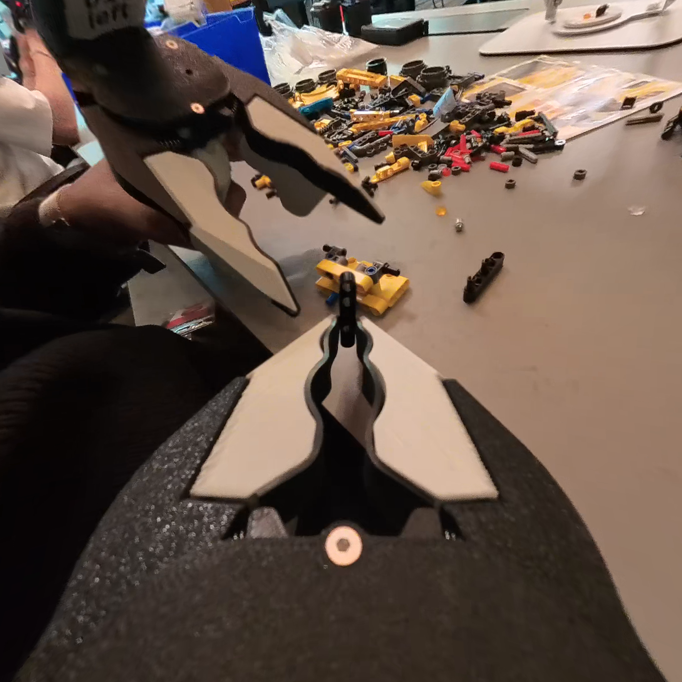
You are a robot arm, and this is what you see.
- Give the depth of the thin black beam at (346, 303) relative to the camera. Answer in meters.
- Estimated at 0.140 meters.
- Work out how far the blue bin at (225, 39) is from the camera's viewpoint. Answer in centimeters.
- About 47.5 centimeters from the camera.
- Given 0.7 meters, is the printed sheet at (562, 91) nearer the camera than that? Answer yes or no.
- yes
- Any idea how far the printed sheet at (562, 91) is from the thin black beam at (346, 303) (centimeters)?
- I get 35.8 centimeters.
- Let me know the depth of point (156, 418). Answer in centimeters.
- Roughly 17.7 centimeters.
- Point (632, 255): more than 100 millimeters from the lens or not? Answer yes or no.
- yes
